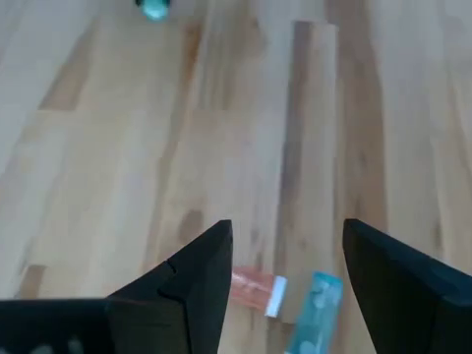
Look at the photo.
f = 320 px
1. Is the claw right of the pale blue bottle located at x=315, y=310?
no
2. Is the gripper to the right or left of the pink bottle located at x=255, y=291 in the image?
right
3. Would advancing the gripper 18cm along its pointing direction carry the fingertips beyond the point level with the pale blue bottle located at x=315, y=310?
yes
